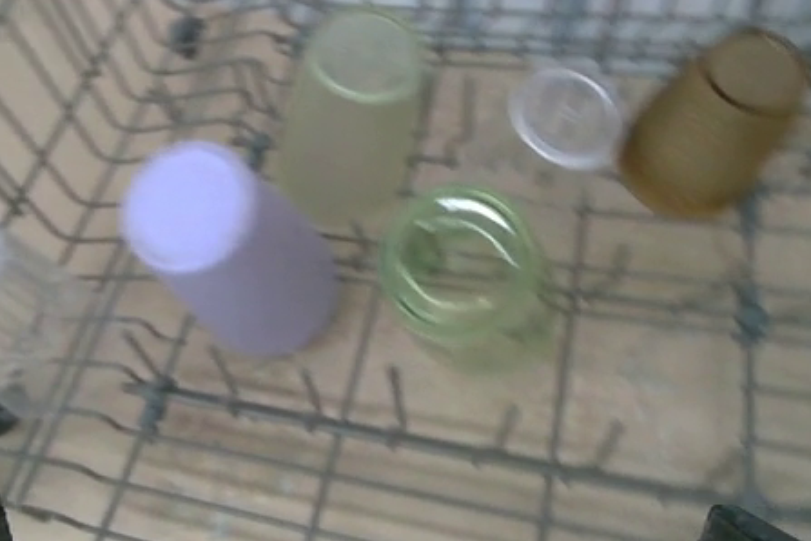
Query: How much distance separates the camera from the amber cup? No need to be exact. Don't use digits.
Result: Thirty-four centimetres.
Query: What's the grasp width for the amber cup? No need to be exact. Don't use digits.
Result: Six centimetres.
